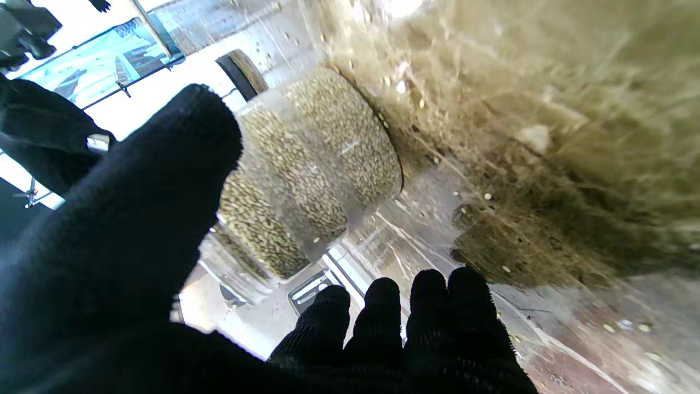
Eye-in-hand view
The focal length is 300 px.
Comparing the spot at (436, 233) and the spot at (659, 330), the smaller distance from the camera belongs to the spot at (659, 330).
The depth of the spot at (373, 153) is 13.3 centimetres.
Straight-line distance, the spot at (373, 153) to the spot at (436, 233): 5.8 centimetres.
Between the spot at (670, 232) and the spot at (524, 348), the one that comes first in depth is the spot at (670, 232).
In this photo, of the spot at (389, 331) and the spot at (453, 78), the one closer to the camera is the spot at (453, 78).
